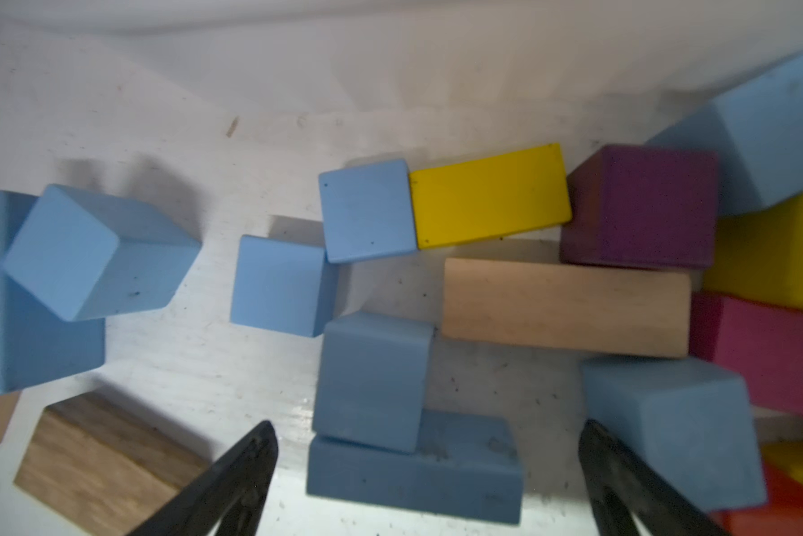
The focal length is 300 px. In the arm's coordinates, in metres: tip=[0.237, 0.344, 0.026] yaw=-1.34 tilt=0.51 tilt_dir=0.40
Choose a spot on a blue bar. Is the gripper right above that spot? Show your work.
Blue bar: at (414, 478)
Spot straight below the gripper: (430, 436)
Gap right in the picture ≈ -0.002 m
Gap up in the picture ≈ -0.006 m
Picture right, in the arm's axes = (cos(yaw), sin(yaw)) = (cos(-1.34), sin(-1.34)) = (0.229, -0.973)
Picture up, in the arm's axes = (-sin(yaw), cos(yaw)) = (0.973, 0.229)
Move = gap right × picture right + gap up × picture up = -0.002 × (0.229, -0.973) + (-0.006) × (0.973, 0.229) = (-0.006, 0.001) m
Target = tip + move = (0.237, 0.344) + (-0.006, 0.001) = (0.231, 0.345) m
Distance to move = √((-0.006)² + 0.001²) = 0.006 m
Lined up (within 0.02 m)? 0.006 < 0.02, so yes
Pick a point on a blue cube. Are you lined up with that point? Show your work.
Blue cube: at (372, 380)
Spot straight below the gripper: (430, 436)
Gap right in the picture ≈ -0.015 m
Gap up in the picture ≈ 0.021 m
Picture right, in the arm's axes = (cos(yaw), sin(yaw)) = (cos(-1.34), sin(-1.34)) = (0.229, -0.973)
Picture up, in the arm's axes = (-sin(yaw), cos(yaw)) = (0.973, 0.229)
Move = gap right × picture right + gap up × picture up = -0.015 × (0.229, -0.973) + 0.021 × (0.973, 0.229) = (0.017, 0.019) m
Target = tip + move = (0.237, 0.344) + (0.017, 0.019) = (0.254, 0.363) m
Distance to move = √(0.017² + 0.019²) = 0.025 m
Lined up (within 0.02 m)? 0.025 ≥ 0.02, so no
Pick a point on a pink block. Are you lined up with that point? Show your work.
Pink block: at (783, 361)
Spot straight below the gripper: (430, 436)
Gap right in the picture ≈ 0.103 m
Gap up in the picture ≈ 0.025 m
Picture right, in the arm's axes = (cos(yaw), sin(yaw)) = (cos(-1.34), sin(-1.34)) = (0.229, -0.973)
Picture up, in the arm's axes = (-sin(yaw), cos(yaw)) = (0.973, 0.229)
Move = gap right × picture right + gap up × picture up = 0.103 × (0.229, -0.973) + 0.025 × (0.973, 0.229) = (0.048, -0.094) m
Target = tip + move = (0.237, 0.344) + (0.048, -0.094) = (0.285, 0.250) m
Distance to move = √(0.048² + (-0.094)²) = 0.106 m
Lined up (within 0.02 m)? 0.106 ≥ 0.02, so no
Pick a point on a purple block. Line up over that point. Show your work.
Purple block: at (638, 206)
Spot straight below the gripper: (430, 436)
Gap right in the picture ≈ 0.056 m
Gap up in the picture ≈ 0.065 m
Picture right, in the arm's axes = (cos(yaw), sin(yaw)) = (cos(-1.34), sin(-1.34)) = (0.229, -0.973)
Picture up, in the arm's axes = (-sin(yaw), cos(yaw)) = (0.973, 0.229)
Move = gap right × picture right + gap up × picture up = 0.056 × (0.229, -0.973) + 0.065 × (0.973, 0.229) = (0.076, -0.040) m
Target = tip + move = (0.237, 0.344) + (0.076, -0.040) = (0.313, 0.304) m
Distance to move = √(0.076² + (-0.040)²) = 0.086 m
Already lined up (within 0.02 m)? 0.086 ≥ 0.02, so no
